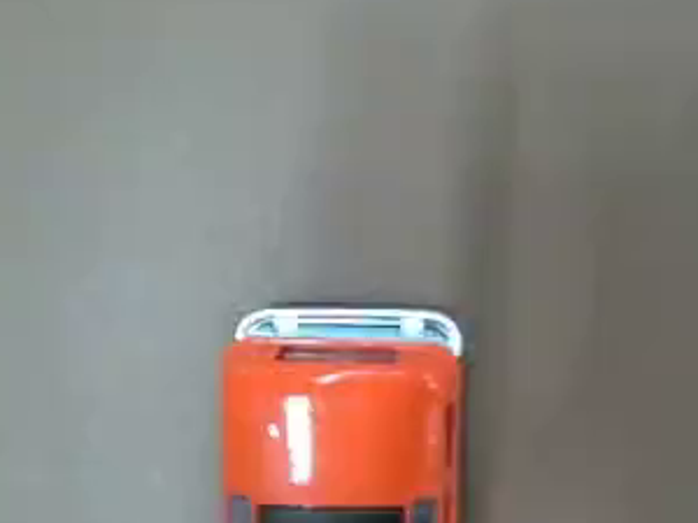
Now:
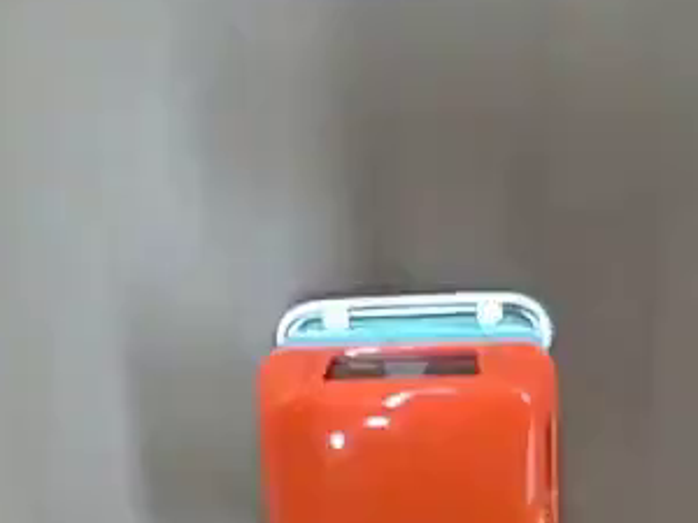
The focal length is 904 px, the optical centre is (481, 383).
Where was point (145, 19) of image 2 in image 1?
[91, 512]
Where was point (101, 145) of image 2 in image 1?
out of view
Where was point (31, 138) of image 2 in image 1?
out of view
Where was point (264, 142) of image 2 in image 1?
out of view
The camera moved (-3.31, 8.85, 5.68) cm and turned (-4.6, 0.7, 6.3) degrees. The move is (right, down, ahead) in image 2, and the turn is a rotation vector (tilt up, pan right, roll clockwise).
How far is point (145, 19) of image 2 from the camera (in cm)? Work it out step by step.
Match in image 1: (91, 512)
Lens distortion: small
With the camera's turn undone = (91, 512) rotated by (4.6, -0.7, -6.3) degrees = (94, 482)
Shift in y = 482 - 19 = 463 px
Pixels from centre = 482 - 383 = 99 px
Depth = (focal length · move down - pixels from centre · move ahead) / shift = (904 · 8.85 - 99 · 5.68) / 463 = (8000.4 - 562.32) / 463 = 7438.08 / 463 = 16.1 cm
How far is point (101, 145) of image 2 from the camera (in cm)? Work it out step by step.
Match in image 1: out of view, so can't triangulate
Estimated depth ≈ 16.3 cm
